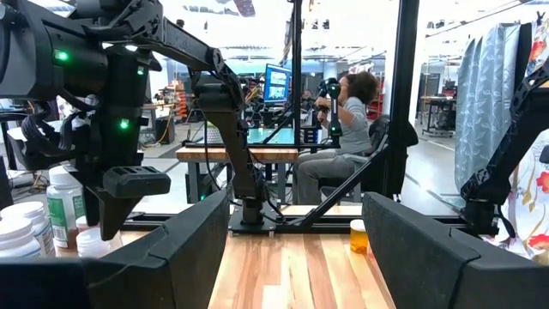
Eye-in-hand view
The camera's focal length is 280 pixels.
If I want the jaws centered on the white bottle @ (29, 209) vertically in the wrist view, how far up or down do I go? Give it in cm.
down: 12.3
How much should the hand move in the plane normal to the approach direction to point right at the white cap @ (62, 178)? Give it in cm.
left: 30.5, down: 10.2
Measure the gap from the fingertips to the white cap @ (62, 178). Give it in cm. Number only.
40.5
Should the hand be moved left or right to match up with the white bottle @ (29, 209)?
left
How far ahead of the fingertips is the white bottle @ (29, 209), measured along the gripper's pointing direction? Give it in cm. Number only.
20.0
